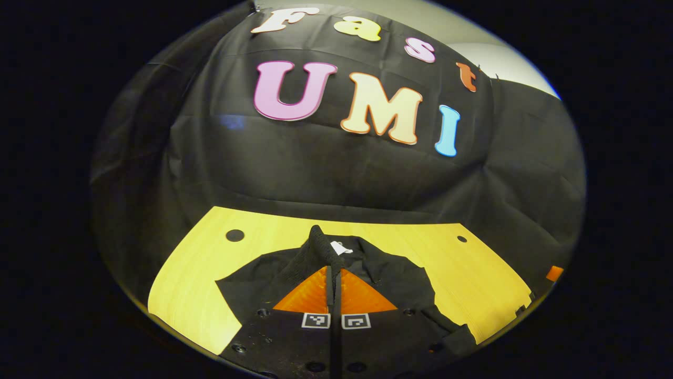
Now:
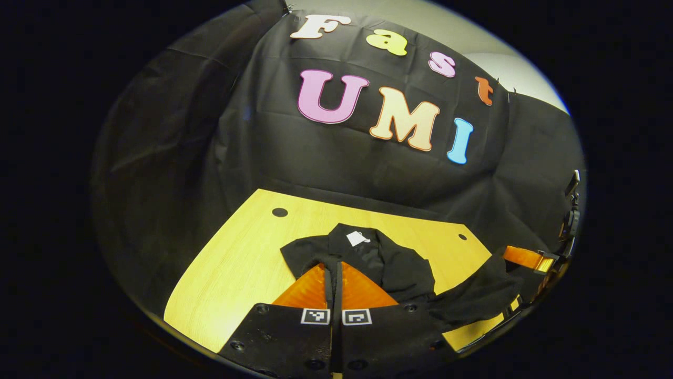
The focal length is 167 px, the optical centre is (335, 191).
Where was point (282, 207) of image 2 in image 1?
[238, 228]
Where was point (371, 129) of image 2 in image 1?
[343, 122]
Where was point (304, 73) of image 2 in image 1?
[261, 67]
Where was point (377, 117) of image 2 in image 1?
[349, 107]
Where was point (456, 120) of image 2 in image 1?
[441, 107]
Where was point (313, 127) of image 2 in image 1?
[273, 127]
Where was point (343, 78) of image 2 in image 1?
[305, 66]
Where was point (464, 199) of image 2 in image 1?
[456, 195]
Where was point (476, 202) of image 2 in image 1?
[468, 197]
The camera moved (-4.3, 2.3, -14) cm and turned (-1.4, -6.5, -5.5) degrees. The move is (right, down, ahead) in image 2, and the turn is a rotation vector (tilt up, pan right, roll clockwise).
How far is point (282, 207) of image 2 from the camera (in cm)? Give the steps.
Match in image 1: (238, 228)
Lens distortion: too large to triangulate
Estimated depth: about 54.6 cm
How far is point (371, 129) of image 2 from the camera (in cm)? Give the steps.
Match in image 1: (343, 122)
Lens distortion: too large to triangulate
Estimated depth: about 70.3 cm
